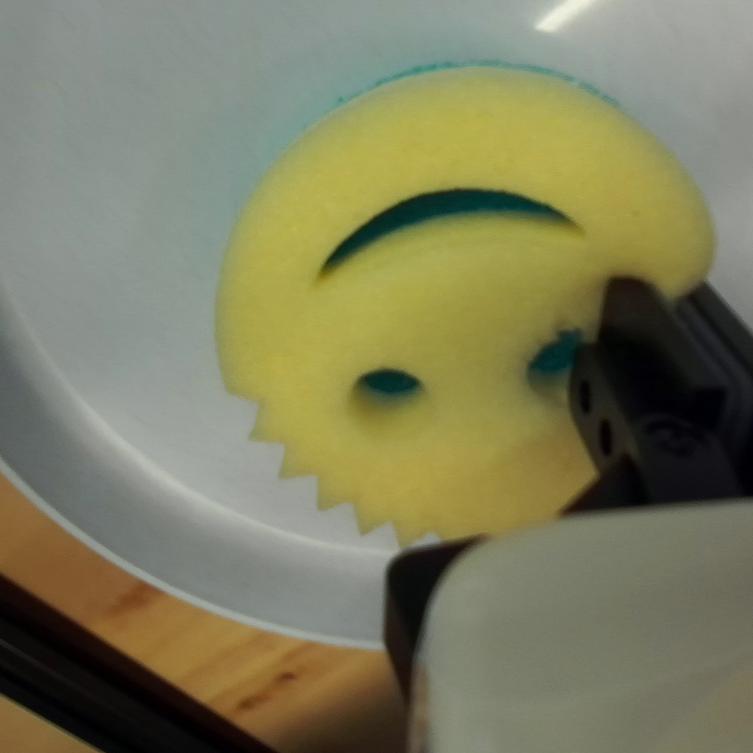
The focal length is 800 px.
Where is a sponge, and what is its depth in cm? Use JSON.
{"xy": [459, 287], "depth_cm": 14.8}
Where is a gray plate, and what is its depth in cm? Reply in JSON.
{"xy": [67, 174], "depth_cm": 18.1}
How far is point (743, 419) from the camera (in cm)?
11.7
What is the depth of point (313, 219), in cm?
14.2
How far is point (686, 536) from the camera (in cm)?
7.5
